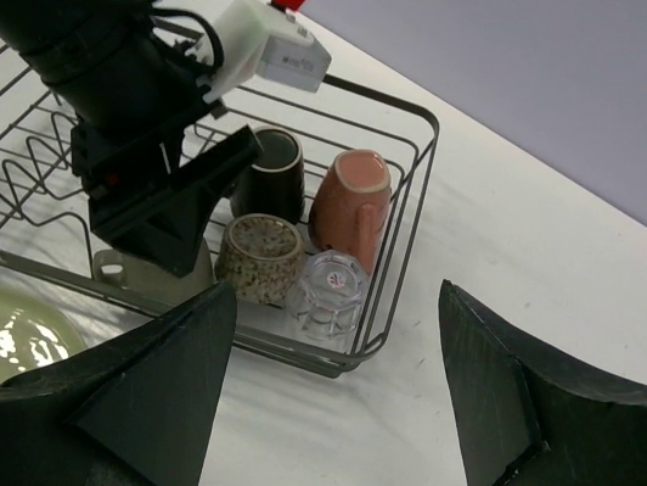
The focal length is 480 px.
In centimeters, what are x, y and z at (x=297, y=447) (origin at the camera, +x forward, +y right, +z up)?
(36.5, -1.9, -15.4)

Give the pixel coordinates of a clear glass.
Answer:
[328,290]

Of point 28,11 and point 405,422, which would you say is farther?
point 405,422

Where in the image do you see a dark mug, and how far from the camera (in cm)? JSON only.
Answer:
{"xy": [273, 169], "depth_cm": 37.9}

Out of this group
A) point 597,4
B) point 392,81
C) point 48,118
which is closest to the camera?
point 597,4

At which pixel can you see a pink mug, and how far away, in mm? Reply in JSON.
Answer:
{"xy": [354, 206], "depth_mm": 376}

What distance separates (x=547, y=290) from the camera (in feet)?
1.556

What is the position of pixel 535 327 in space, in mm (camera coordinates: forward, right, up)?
(450, 204, -81)

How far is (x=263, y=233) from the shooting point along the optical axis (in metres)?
0.392

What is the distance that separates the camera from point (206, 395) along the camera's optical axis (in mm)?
124

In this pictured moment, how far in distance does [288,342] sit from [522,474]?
288 millimetres

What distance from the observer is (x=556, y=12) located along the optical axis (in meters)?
0.458

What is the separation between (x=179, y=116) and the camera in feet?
0.852

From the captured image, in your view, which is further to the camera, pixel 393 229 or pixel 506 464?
pixel 393 229

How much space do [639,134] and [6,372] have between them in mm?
614

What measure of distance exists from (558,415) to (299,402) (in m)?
0.343

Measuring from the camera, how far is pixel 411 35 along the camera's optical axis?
1.894 feet

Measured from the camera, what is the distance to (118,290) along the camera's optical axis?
14.35 inches

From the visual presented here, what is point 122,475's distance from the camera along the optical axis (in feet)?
0.269

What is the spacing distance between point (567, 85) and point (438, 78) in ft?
0.512
